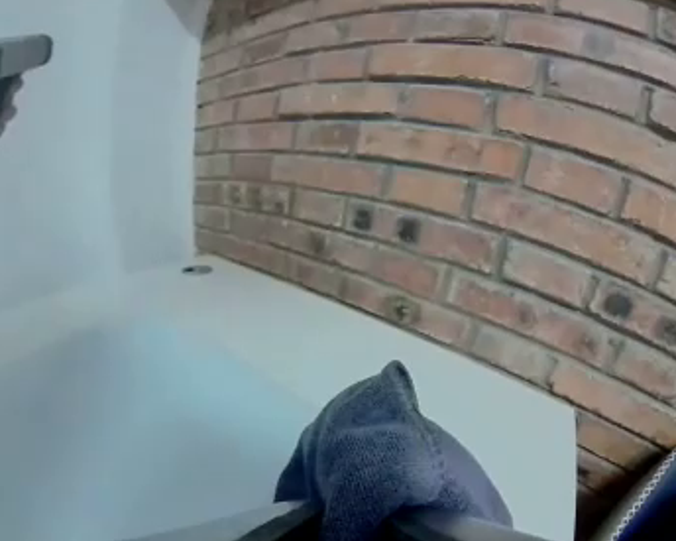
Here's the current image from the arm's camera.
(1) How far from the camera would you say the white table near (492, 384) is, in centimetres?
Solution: 34.1
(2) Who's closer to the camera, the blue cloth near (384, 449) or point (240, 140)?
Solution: blue cloth near (384, 449)
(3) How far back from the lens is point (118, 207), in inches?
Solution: 24.6
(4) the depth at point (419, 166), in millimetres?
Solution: 414
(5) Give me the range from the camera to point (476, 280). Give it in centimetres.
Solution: 38.7
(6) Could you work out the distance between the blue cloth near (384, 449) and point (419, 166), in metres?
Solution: 0.401
